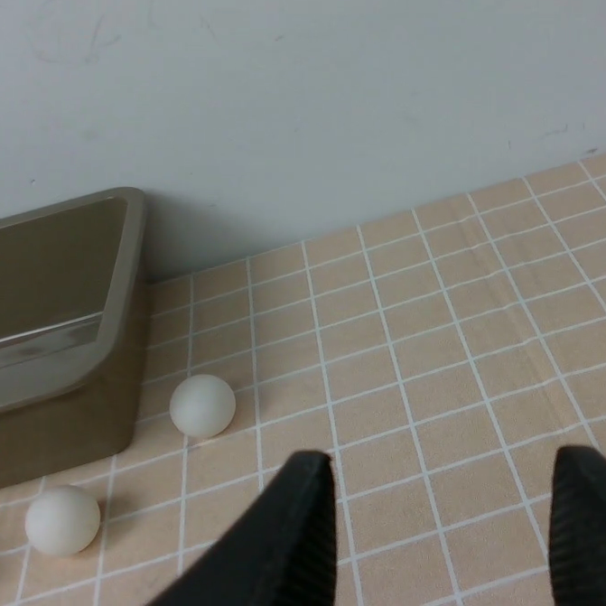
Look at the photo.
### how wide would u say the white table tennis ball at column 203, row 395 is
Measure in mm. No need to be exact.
~39 mm

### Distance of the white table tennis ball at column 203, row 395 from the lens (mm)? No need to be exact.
~511 mm

